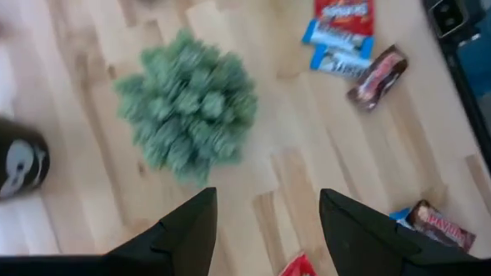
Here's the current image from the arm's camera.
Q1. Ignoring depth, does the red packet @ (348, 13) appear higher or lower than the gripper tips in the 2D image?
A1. Higher.

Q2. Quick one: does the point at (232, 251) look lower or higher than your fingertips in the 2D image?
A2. Lower.

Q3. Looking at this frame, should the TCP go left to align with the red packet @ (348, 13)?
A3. No.

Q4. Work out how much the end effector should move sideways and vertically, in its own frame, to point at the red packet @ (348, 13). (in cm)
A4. 13.3 right and 11.0 up

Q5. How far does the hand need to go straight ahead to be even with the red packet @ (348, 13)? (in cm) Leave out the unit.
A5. 31.9

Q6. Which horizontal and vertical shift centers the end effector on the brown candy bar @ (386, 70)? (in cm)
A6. 17.5 right and 3.7 up

